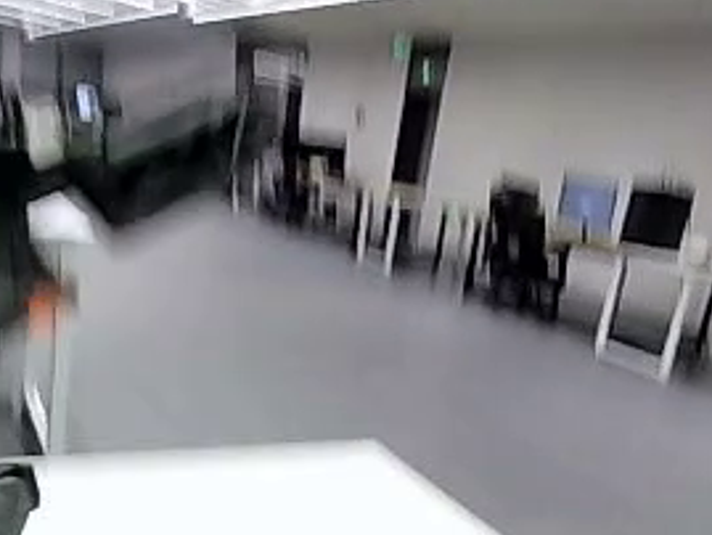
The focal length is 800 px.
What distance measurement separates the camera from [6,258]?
22.0 centimetres

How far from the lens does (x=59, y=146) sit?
0.707 ft

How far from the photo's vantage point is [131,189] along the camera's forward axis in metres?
0.216

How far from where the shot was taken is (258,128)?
0.757ft
